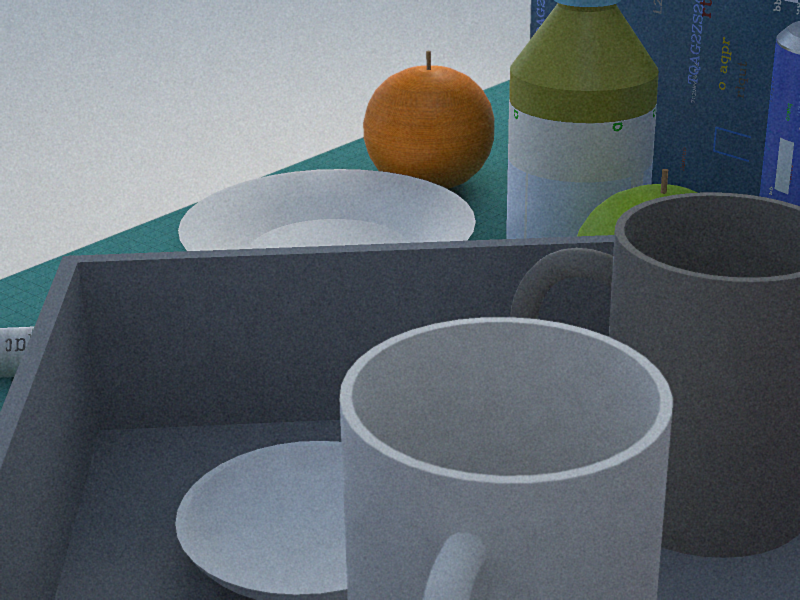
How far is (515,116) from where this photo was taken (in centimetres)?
61.7

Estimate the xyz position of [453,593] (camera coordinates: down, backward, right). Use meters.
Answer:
(0.065, -0.301, 0.012)

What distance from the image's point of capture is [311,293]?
51.3 cm

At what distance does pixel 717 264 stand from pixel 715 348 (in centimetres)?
7.0

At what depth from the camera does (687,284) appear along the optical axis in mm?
416

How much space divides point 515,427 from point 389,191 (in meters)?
0.343

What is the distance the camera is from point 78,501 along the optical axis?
48.5 cm

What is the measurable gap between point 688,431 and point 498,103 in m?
0.503

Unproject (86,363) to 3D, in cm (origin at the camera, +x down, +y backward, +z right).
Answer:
(2.4, -51.1, -11.7)

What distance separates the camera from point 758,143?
650mm

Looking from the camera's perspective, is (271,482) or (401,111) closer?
(271,482)

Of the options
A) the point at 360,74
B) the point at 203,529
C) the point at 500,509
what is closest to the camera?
the point at 500,509

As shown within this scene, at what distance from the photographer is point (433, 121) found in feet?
2.371

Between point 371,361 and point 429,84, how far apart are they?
38.8 cm

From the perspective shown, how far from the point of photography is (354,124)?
2.807 metres

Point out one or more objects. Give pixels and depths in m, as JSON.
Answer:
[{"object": "bowl", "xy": [271, 523], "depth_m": 0.468}, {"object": "plate", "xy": [326, 212], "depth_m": 0.723}]

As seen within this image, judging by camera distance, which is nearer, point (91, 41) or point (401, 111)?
point (401, 111)

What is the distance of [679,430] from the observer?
0.437 metres
